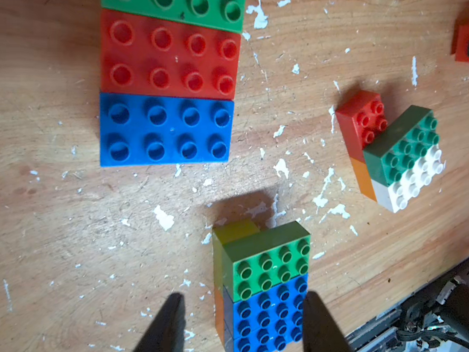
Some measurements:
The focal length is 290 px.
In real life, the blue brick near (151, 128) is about 6.3 centimeters long.
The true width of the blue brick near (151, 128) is 3.1 centimeters.
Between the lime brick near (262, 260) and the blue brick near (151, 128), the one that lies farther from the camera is the lime brick.
